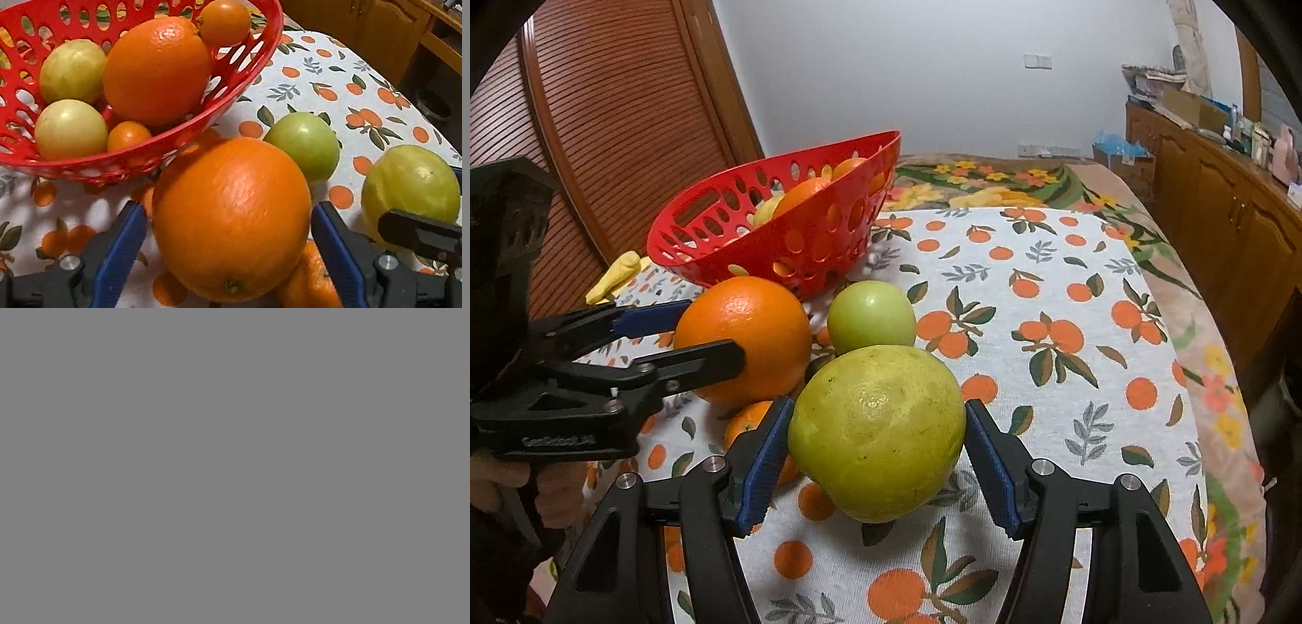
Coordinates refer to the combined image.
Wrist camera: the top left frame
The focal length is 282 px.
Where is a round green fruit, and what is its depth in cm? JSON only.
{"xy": [304, 148], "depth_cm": 16.8}
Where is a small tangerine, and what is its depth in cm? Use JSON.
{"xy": [308, 290], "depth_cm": 11.9}
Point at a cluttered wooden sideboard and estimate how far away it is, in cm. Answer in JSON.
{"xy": [370, 1], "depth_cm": 115.6}
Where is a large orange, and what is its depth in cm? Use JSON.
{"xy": [233, 217], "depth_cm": 10.0}
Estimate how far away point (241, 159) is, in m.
0.116
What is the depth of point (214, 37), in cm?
19.0
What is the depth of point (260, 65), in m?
0.133
